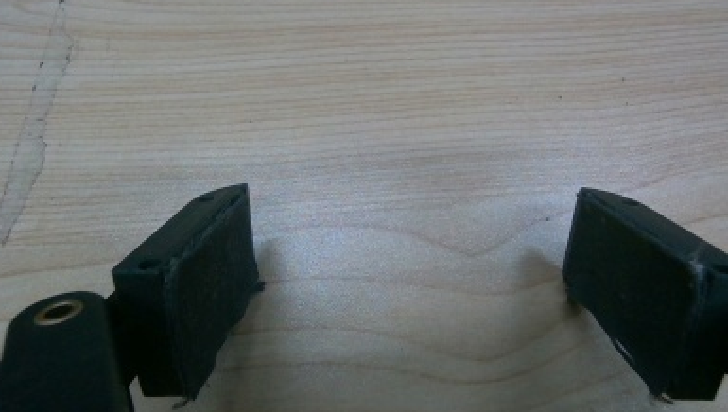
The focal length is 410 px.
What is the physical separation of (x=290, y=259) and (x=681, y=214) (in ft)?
0.34

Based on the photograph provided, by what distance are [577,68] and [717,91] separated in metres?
0.04

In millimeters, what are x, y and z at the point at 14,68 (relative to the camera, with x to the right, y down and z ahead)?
(-116, -45, 137)

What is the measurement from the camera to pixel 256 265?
0.331 ft

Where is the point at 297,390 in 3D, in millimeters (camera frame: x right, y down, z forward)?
(-15, 41, 92)

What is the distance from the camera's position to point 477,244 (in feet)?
0.35

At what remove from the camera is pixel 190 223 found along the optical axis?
74mm

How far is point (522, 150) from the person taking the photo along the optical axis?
0.12 metres

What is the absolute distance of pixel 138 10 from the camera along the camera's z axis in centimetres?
14.8

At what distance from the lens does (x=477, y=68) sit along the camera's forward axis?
0.433ft

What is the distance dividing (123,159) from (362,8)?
93mm

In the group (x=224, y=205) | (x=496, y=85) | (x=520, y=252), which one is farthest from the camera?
(x=496, y=85)

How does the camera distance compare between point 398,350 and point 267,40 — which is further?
point 267,40

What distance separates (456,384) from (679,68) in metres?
0.12

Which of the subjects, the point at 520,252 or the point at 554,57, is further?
the point at 554,57

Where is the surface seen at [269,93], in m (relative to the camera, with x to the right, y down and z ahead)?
(-0.030, -0.036, 0.129)

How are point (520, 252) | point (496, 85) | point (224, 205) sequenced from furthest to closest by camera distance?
point (496, 85), point (520, 252), point (224, 205)

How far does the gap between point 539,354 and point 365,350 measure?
40 mm

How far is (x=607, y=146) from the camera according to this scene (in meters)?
0.12

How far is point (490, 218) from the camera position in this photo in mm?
109

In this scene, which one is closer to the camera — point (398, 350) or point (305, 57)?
point (398, 350)

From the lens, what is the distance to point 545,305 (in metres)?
0.10

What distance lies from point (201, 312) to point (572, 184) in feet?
0.32
